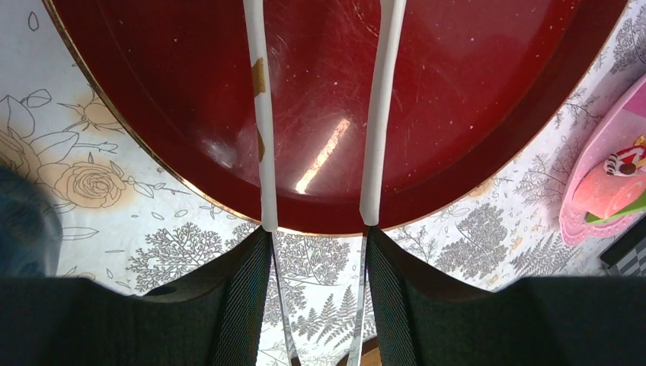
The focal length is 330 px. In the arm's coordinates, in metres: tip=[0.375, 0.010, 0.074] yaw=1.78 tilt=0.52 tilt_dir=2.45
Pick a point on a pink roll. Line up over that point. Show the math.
Pink roll: at (606, 192)
Where the gripper would land: (280, 170)
Error right in the picture ≈ 0.331 m
Error up in the picture ≈ -0.085 m
Picture right, in the arm's axes = (cos(yaw), sin(yaw)) = (cos(1.78), sin(1.78)) = (-0.208, 0.978)
Picture up, in the arm's axes = (-sin(yaw), cos(yaw)) = (-0.978, -0.208)
Move = error right × picture right + error up × picture up = 0.331 × (-0.208, 0.978) + (-0.085) × (-0.978, -0.208) = (0.014, 0.341) m
New position = tip + move = (0.375, 0.010) + (0.014, 0.341) = (0.389, 0.351) m
Length of the move = √(0.014² + 0.341²) = 0.341 m
Already lined up (within 0.02 m)? 0.341 ≥ 0.02, so no
